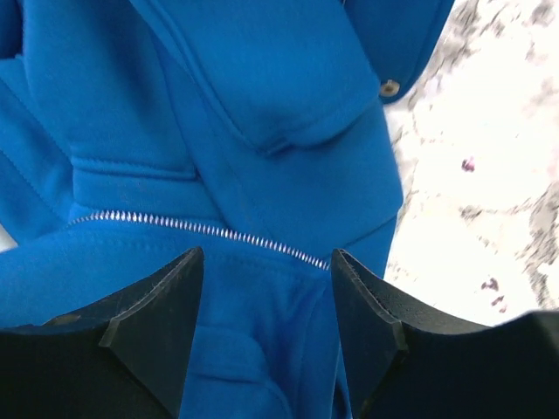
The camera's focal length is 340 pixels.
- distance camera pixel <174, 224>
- I'd say 6.6 inches.
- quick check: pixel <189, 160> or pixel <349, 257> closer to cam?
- Pixel <349, 257> is nearer the lens.
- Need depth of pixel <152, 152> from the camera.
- 6.3 inches from the camera.
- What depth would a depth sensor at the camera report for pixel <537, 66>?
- It's roughly 9.9 inches from the lens.
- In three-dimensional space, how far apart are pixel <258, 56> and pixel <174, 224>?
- roughly 3.5 inches
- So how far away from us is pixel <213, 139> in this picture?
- Approximately 6.3 inches.
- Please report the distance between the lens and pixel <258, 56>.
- 5.1 inches.
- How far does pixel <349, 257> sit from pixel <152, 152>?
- That's roughly 4.0 inches.
